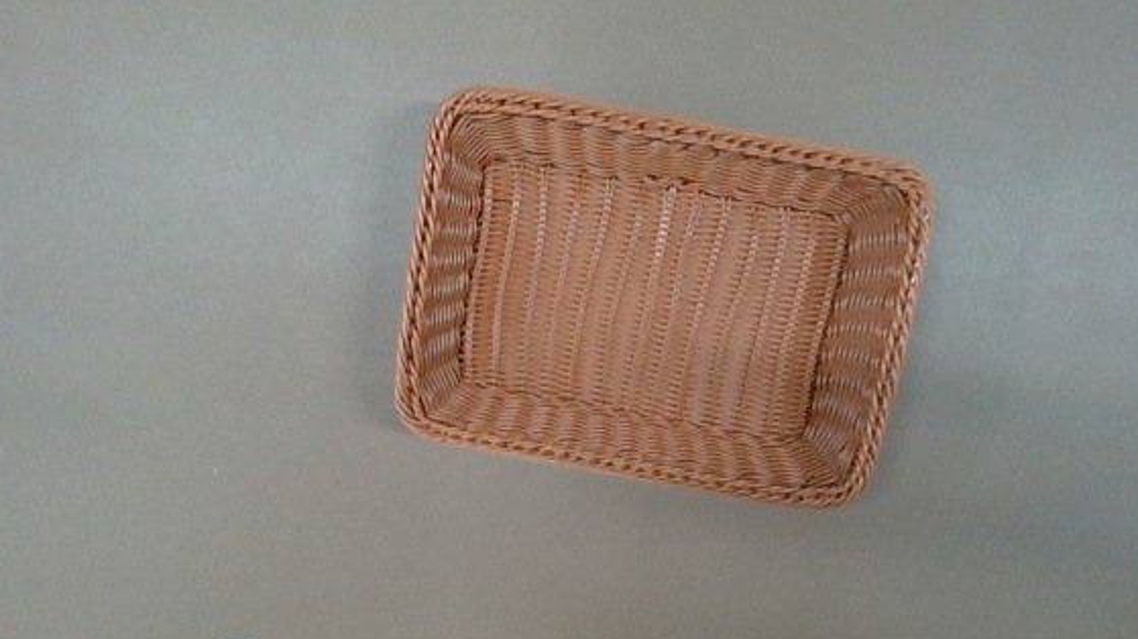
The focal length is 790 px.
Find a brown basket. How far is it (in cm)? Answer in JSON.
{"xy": [652, 296], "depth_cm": 60.1}
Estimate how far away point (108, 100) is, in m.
0.590
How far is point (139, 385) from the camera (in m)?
0.625
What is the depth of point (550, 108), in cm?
52.5
